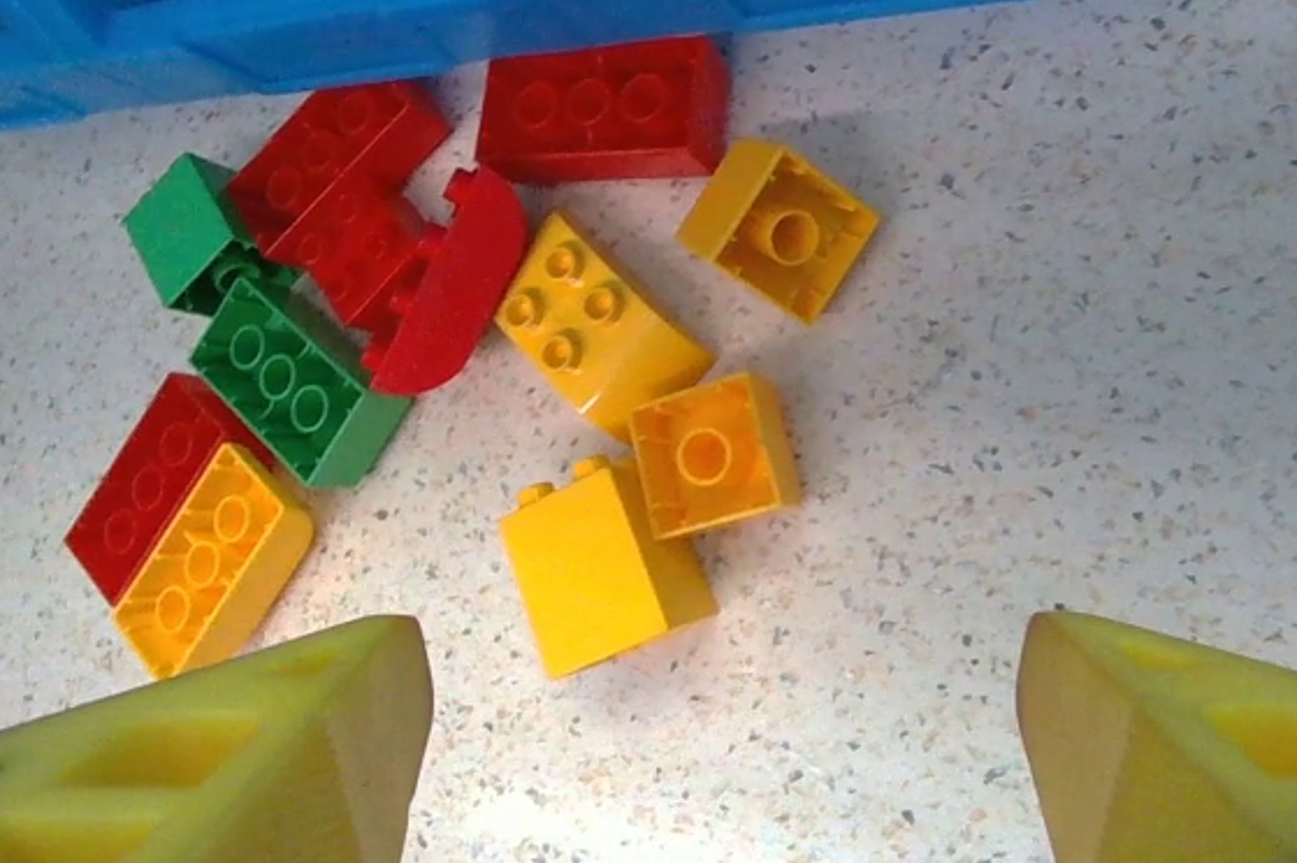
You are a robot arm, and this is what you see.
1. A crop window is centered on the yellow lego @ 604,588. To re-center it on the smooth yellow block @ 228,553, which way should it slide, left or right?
left
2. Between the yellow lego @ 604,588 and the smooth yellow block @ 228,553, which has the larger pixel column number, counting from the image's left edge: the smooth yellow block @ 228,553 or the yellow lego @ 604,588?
the yellow lego
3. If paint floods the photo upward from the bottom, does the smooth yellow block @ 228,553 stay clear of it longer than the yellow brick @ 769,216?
no
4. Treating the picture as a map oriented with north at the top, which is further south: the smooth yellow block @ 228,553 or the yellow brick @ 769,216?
the smooth yellow block
